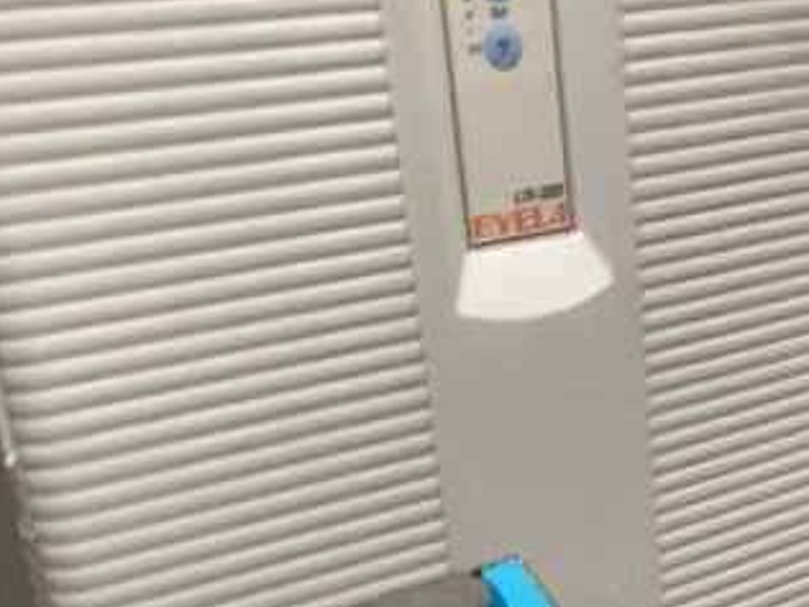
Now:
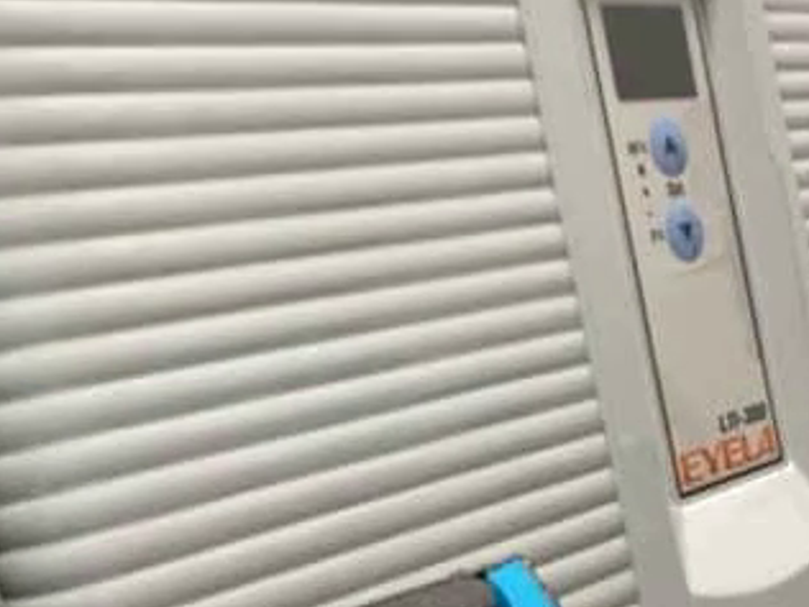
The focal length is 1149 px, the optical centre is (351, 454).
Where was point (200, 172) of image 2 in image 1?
[98, 0]
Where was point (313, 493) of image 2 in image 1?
[167, 218]
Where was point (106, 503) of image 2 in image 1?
[26, 212]
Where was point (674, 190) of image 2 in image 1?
[498, 13]
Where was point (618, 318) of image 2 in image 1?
[428, 112]
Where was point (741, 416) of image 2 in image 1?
[537, 192]
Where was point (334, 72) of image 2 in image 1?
out of view
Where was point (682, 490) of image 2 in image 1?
[471, 242]
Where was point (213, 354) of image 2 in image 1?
[101, 123]
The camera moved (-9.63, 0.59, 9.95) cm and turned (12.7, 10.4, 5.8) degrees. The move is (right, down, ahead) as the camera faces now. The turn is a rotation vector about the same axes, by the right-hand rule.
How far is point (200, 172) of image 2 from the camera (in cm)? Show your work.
Match in image 1: (98, 0)
Lens distortion: small
With the camera's turn undone = (98, 0) rotated by (-12.7, -10.4, -5.8) degrees = (-143, 295)
Shift in x = -143 - 200 = -343 px
Pixels from centre = -143 - 351 = -494 px
Depth = (focal length · move right - pixels from centre · move ahead) / shift = (1149 · (-9.63) - (-494) · 9.95) / (-343) = (-11064.87 - (-4915.3)) / (-343) = -6149.57 / (-343) = 17.9 cm
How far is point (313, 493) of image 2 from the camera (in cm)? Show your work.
Match in image 1: (167, 218)
Lens distortion: small
With the camera's turn undone = (167, 218) rotated by (-12.7, -10.4, -5.8) degrees = (-61, 502)
Shift in x = -61 - 313 = -374 px
Pixels from centre = -61 - 351 = -412 px
Depth = (focal length · move right - pixels from centre · move ahead) / shift = (1149 · (-9.63) - (-412) · 9.95) / (-374) = (-11064.87 - (-4099.4)) / (-374) = -6965.47 / (-374) = 18.6 cm
